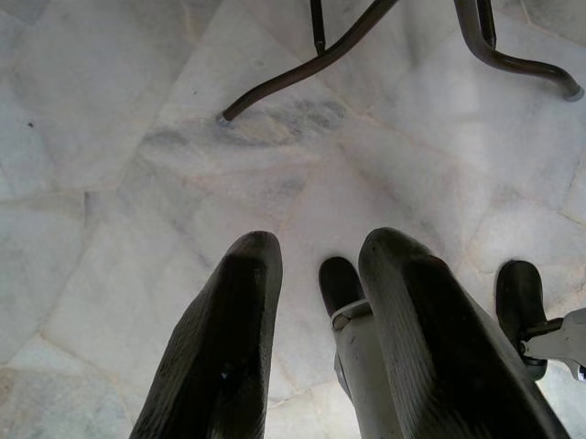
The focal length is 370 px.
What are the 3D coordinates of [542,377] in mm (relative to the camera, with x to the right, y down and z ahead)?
(391, 255, 593)

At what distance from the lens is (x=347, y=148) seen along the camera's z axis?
0.681m

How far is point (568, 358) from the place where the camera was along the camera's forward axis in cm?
48.5

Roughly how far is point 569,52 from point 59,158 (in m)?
0.968

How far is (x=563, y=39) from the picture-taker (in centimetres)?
67.9

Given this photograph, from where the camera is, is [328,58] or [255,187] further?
[255,187]

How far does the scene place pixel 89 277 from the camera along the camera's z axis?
2.273ft

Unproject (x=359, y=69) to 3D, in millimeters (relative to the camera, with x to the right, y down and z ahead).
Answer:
(116, -273, 693)

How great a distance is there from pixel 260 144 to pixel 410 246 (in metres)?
0.628

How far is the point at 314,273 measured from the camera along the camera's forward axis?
2.172 feet

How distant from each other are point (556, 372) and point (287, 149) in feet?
1.950

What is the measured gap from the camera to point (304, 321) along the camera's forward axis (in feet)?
2.145

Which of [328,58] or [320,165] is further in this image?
[320,165]

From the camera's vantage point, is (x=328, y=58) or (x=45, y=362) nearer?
(x=328, y=58)

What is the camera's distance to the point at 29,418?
0.676m

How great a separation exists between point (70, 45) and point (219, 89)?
1.155ft

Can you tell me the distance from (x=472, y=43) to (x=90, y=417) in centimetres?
84.9

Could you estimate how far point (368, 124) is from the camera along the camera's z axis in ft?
2.241

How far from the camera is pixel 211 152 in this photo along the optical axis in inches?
27.42

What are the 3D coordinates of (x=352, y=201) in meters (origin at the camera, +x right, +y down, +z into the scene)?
(0.101, -0.028, 0.671)

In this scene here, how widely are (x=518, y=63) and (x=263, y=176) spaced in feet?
1.427
